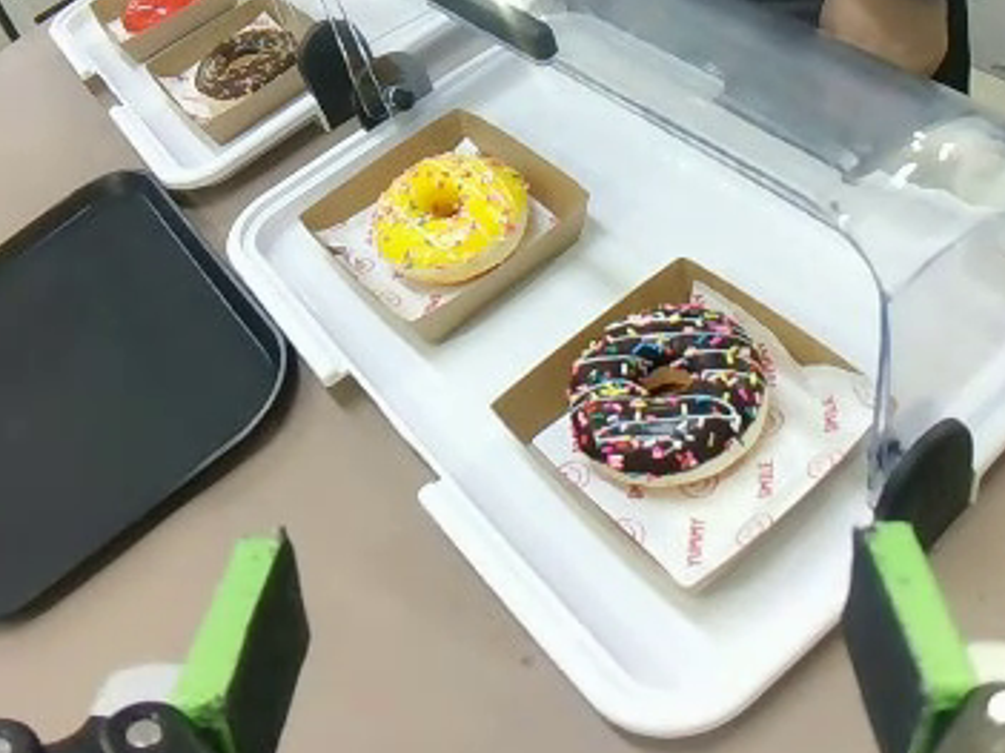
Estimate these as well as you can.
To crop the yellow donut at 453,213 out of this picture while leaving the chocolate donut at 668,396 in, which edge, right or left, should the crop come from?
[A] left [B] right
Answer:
[A]
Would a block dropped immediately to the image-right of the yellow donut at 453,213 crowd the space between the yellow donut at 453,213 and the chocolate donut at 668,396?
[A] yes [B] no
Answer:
[A]
